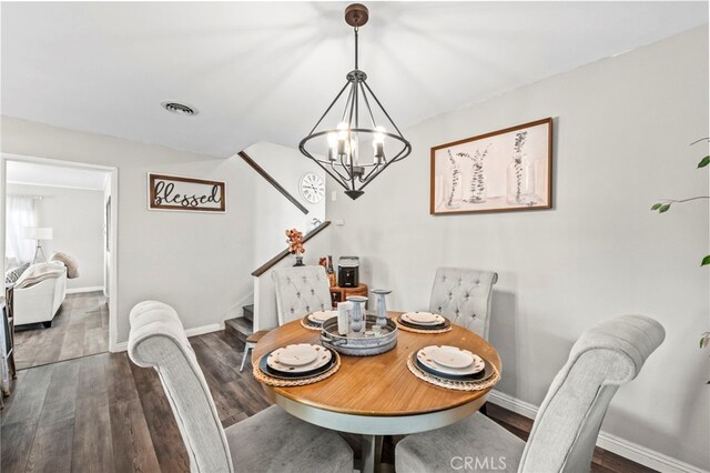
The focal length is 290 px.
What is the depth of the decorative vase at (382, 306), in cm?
156.8
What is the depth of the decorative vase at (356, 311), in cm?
146.4
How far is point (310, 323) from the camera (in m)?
1.73
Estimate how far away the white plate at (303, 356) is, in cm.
119.1
